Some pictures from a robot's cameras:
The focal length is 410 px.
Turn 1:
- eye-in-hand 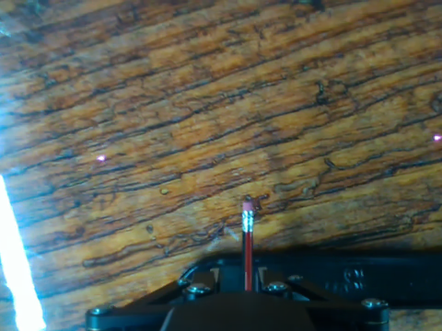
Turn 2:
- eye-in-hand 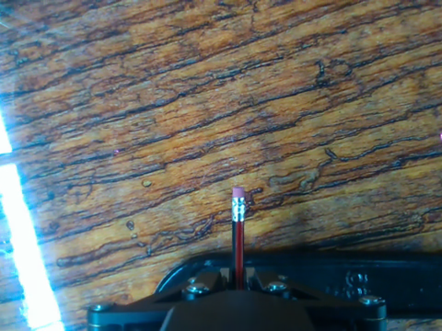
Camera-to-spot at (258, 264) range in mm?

298

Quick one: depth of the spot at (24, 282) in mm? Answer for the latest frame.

316

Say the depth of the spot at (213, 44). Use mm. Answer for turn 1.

332

